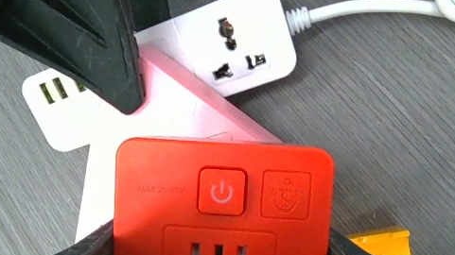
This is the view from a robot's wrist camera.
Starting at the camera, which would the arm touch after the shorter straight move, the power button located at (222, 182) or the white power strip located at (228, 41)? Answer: The power button.
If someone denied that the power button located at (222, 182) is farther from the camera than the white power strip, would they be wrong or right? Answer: Right.
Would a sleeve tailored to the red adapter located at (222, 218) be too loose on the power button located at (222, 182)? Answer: Yes.
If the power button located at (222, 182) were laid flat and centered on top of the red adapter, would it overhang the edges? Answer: No.
